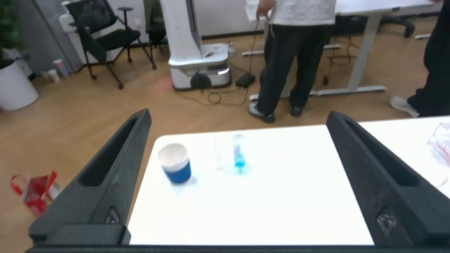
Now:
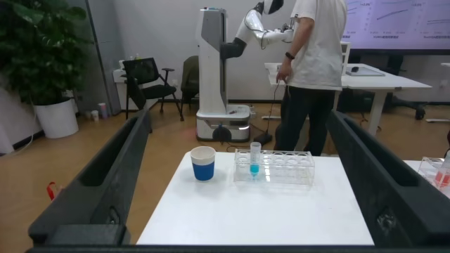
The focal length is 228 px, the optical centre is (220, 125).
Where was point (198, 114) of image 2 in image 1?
[171, 62]
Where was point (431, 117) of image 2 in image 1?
[420, 32]
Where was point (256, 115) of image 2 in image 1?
[235, 53]
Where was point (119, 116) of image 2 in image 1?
[83, 71]
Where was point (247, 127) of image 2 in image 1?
[227, 70]
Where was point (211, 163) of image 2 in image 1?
[186, 165]
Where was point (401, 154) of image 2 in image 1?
[389, 82]
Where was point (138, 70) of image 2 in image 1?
[89, 13]
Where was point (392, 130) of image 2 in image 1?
[380, 53]
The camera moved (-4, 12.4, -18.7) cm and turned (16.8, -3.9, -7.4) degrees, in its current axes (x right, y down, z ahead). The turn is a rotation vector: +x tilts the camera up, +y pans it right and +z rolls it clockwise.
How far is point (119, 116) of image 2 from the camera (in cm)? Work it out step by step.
Same point in image 1: (83, 71)
Lens distortion: small
With the camera's turn undone = (83, 71) rotated by (-16.8, 3.9, 7.4) degrees = (111, 124)
Disparity in x = 111 - 119 = -8 px, too small to triangulate
Depth by eye ≈ 326.7 cm
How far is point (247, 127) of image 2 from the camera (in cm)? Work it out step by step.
Same point in image 1: (227, 70)
Lens distortion: small
With the camera's turn undone = (227, 70) rotated by (-16.8, 3.9, 7.4) degrees = (245, 140)
Disparity in y = 140 - 127 = 13 px
Pixels from centre = 140 - 125 = 15 px
Depth = (focal length × move down - pixels from centre × move ahead) / disparity = (228 × 12.4 - 15 × (-18.7)) / 13 = (2827.2 - (-280.5)) / 13 = 3107.7 / 13 = 239.1 cm
